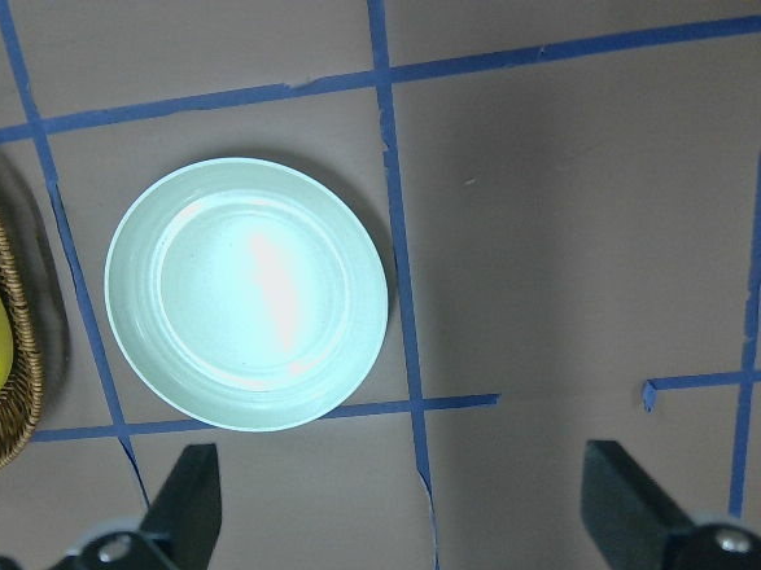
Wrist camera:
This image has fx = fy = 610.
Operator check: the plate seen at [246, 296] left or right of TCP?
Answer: Left.
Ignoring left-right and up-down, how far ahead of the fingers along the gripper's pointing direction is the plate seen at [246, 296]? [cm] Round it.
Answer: 28 cm.
